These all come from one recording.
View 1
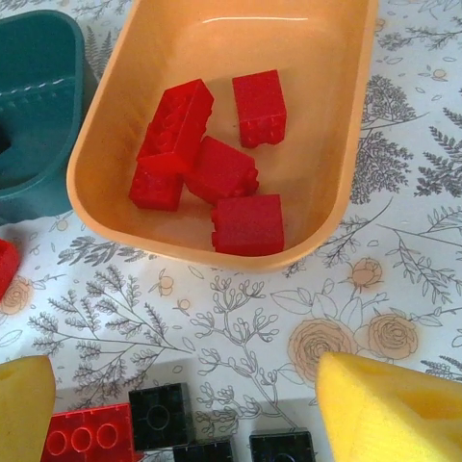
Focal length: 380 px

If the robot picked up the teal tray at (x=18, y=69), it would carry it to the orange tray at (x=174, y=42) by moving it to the right in the frame.
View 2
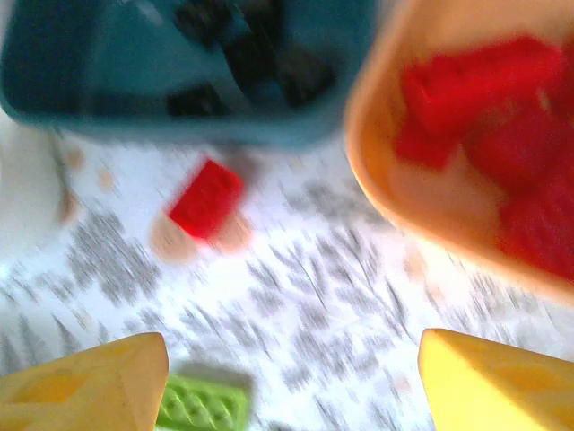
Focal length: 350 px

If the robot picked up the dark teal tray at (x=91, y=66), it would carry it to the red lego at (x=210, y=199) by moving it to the right in the frame.
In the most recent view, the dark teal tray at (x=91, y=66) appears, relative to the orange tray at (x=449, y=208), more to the left.
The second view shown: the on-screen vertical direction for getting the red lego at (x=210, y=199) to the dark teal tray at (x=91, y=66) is up
